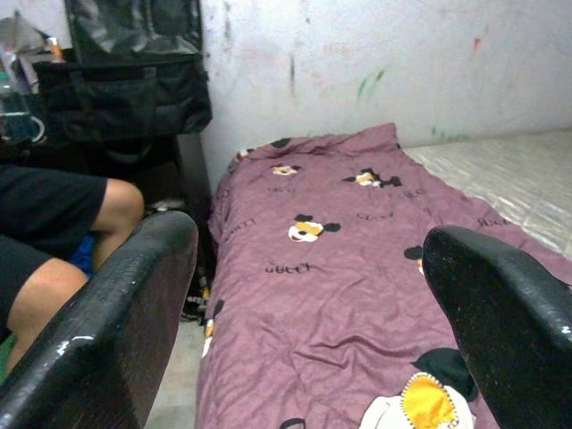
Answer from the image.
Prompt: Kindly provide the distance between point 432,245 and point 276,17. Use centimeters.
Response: 136.2 cm

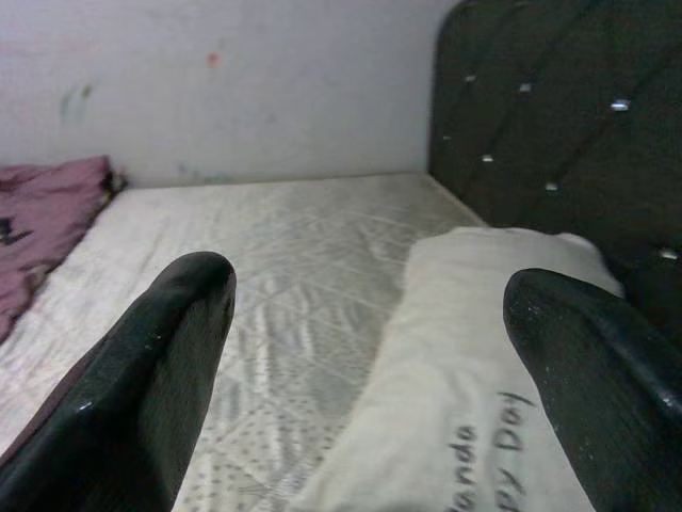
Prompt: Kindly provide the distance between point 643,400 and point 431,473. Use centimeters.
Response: 37.5 cm

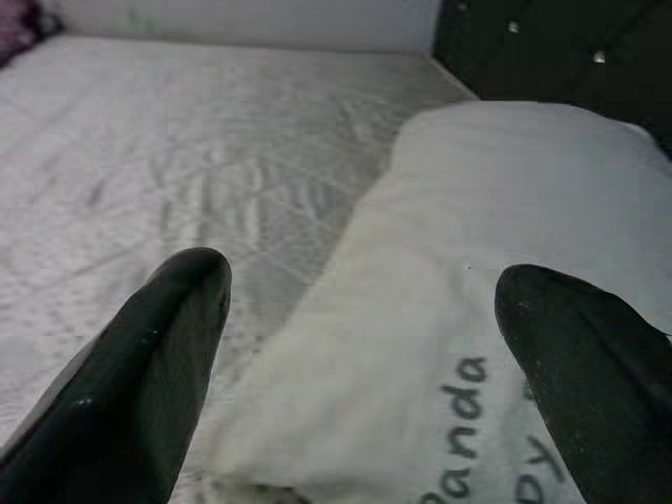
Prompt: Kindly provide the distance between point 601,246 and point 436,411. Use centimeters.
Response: 15.5 cm

